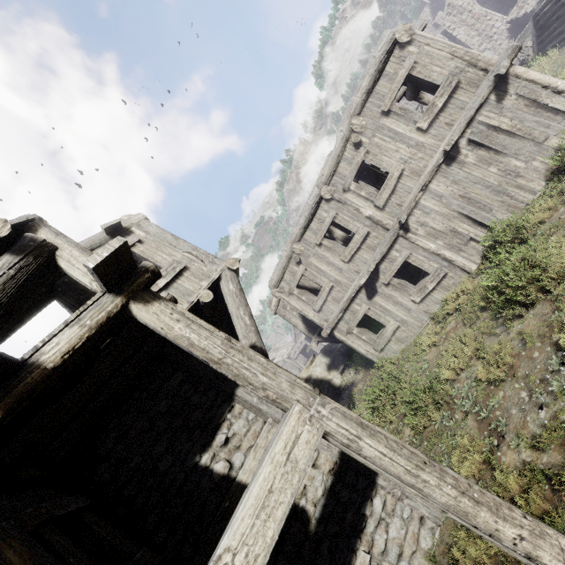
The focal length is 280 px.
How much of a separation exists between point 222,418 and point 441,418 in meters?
4.66

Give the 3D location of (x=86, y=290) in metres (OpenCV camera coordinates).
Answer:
(-3.92, 0.17, 5.64)

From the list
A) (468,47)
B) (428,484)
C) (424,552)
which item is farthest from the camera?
(468,47)

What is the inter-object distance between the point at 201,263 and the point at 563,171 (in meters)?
9.20

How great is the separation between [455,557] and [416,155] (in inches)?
348

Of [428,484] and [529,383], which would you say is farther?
[529,383]

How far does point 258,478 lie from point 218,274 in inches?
178

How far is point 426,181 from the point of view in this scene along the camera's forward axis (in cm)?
827

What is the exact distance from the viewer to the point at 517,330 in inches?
216

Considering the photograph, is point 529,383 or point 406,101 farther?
point 406,101

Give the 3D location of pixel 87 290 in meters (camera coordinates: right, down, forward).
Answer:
(-3.90, 0.17, 5.66)

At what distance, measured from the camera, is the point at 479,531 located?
2.85 m

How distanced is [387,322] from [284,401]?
794 centimetres

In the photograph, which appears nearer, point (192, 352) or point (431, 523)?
point (192, 352)

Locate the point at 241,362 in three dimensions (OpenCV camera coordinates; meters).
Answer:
(-0.48, 0.94, 3.34)

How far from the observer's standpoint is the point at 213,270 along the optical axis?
22.0 ft

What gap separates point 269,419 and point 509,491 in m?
3.54

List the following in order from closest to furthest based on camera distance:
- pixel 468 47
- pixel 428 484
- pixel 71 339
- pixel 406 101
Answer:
pixel 428 484 < pixel 71 339 < pixel 468 47 < pixel 406 101

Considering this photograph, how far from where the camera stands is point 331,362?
1686cm

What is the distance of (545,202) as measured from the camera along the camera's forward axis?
6.99 meters

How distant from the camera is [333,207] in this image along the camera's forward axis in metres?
9.70

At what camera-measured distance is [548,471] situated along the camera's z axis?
11.3 ft

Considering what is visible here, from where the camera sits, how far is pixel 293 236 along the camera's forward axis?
415 inches
